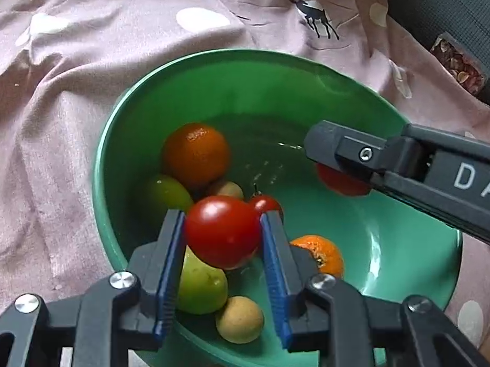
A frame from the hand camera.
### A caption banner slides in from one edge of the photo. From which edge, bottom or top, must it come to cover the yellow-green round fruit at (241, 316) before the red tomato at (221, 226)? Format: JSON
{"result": "bottom"}

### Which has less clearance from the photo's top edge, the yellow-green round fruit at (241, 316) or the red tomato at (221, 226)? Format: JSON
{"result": "the red tomato"}

